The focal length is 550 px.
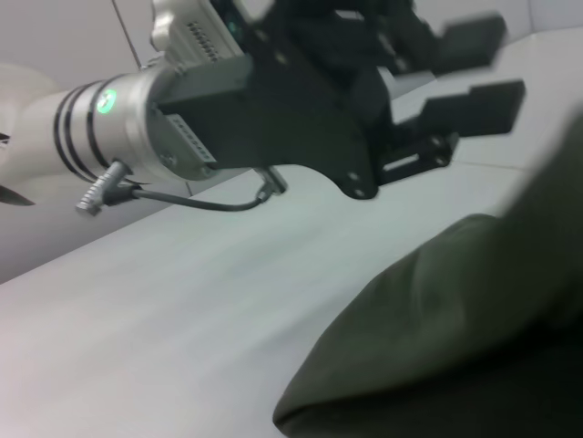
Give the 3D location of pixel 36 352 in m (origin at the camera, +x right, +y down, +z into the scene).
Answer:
(-0.246, 0.125, 0.527)

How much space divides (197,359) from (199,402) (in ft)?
0.179

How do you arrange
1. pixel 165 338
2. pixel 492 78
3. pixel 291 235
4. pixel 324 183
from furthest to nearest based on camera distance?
pixel 492 78 > pixel 324 183 > pixel 291 235 > pixel 165 338

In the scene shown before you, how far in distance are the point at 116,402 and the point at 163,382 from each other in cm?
3.6

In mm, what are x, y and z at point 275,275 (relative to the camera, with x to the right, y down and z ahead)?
(-21, 52, 523)

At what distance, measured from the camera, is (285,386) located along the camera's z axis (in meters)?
0.369

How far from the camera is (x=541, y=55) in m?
0.991

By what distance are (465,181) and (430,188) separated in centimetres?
3.7

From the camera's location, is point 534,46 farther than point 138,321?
Yes

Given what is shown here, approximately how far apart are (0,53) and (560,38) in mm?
955

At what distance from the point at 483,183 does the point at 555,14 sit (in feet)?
2.413

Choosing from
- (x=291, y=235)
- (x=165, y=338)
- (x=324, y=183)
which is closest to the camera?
(x=165, y=338)

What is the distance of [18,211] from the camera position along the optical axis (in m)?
0.789

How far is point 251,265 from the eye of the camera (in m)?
0.558

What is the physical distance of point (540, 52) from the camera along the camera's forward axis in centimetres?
100.8

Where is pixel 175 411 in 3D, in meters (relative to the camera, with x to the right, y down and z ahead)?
(-0.084, 0.132, 0.381)

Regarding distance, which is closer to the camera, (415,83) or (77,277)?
(77,277)

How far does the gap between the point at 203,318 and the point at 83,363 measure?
0.356 feet

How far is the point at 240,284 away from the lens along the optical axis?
0.527m

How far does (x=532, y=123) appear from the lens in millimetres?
679

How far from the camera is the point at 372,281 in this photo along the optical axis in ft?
1.451

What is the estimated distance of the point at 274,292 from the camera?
1.618 ft

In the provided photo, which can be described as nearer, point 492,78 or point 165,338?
point 165,338
